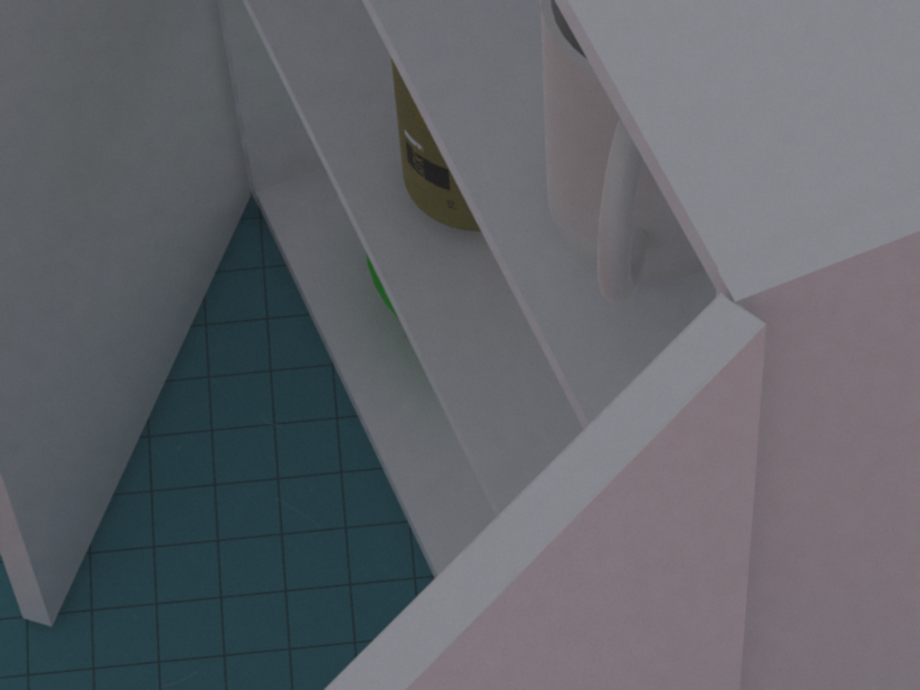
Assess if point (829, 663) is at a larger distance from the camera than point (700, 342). Yes
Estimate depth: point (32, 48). 47.7 inches
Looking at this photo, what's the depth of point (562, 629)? 30.9 inches
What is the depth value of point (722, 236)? 30.8 inches
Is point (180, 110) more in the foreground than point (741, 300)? No
